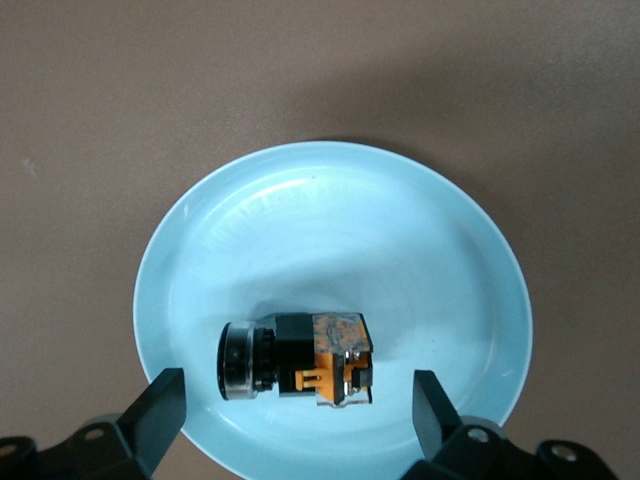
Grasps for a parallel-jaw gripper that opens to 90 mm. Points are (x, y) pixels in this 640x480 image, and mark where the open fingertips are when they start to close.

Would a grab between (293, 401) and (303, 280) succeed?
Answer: Yes

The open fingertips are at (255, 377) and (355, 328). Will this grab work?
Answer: No

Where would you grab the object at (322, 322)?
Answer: [[303, 298], [303, 403]]

